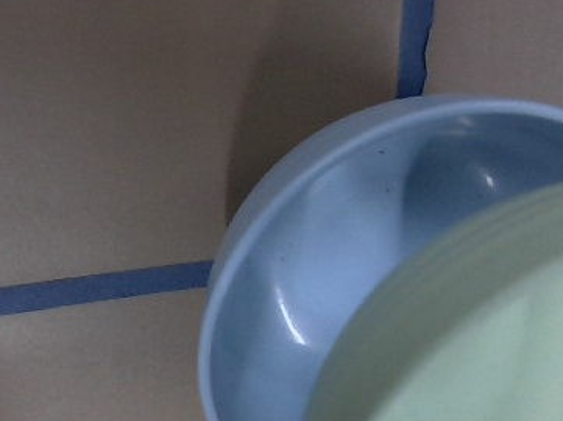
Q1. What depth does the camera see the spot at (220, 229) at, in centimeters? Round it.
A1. Around 23 centimeters.

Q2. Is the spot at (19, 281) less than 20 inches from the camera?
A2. Yes.

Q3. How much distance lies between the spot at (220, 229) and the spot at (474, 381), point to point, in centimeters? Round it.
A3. Approximately 9 centimeters.

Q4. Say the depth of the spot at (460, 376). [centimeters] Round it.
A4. It's 18 centimeters away.

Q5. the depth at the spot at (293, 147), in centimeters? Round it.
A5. 22 centimeters, roughly.

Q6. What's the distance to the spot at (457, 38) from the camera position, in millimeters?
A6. Maybe 222 millimeters.

